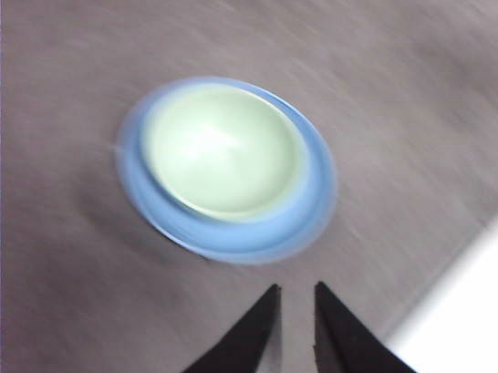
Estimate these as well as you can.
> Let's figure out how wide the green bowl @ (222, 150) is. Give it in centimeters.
14.7 centimeters
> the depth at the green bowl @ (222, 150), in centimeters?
42.1 centimeters
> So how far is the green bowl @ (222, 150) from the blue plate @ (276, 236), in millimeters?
107 millimeters
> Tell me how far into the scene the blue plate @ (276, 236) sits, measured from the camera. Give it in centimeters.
39.2 centimeters
